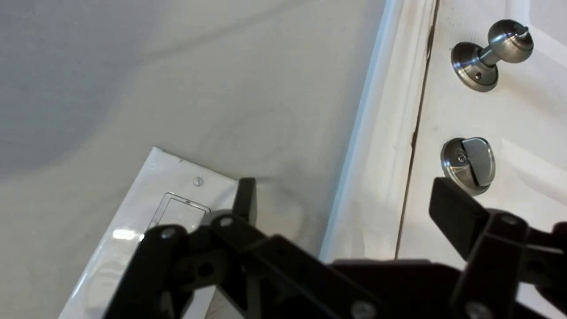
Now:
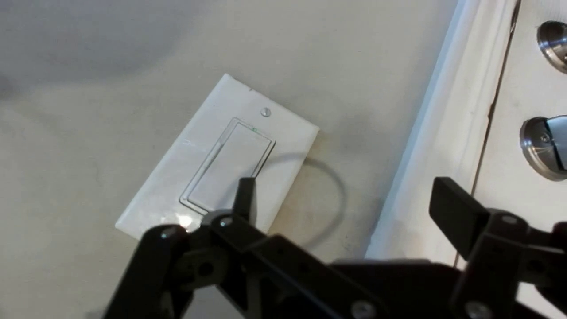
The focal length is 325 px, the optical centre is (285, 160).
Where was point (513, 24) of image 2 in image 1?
[429, 49]
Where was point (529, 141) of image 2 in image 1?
[448, 162]
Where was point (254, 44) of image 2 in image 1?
[181, 112]
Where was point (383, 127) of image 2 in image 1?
[314, 175]
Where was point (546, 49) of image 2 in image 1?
[459, 70]
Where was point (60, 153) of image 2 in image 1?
out of view
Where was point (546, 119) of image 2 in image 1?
[463, 140]
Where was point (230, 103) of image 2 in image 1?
[161, 178]
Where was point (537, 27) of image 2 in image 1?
[451, 49]
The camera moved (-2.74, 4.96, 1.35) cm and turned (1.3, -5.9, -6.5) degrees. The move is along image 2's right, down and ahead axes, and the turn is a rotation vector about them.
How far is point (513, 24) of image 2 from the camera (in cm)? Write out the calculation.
In image 1: (429, 49)
Lens distortion: small
Without the rotation = (429, 49) rotated by (-1.3, 5.9, 6.5) degrees = (482, 71)
Shift in y = 71 - 24 = 47 px
Pixels from centre = 71 - 160 = -89 px
Depth = (focal length * move down - pixels from centre * move ahead) / shift = (325 * 4.96 - (-89) * 1.35) / 47 = (1612 - (-120.15)) / 47 = 1732.15 / 47 = 36.9 cm
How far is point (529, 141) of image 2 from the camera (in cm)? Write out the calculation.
In image 1: (448, 162)
Lens distortion: small
Without the rotation = (448, 162) rotated by (-1.3, 5.9, 6.5) degrees = (491, 191)
Shift in y = 191 - 141 = 50 px
Pixels from centre = 191 - 160 = 31 px
Depth = (focal length * move down - pixels from centre * move ahead) / shift = (325 * 4.96 - 31 * 1.35) / 50 = (1612 - 41.85) / 50 = 1570.15 / 50 = 31.4 cm
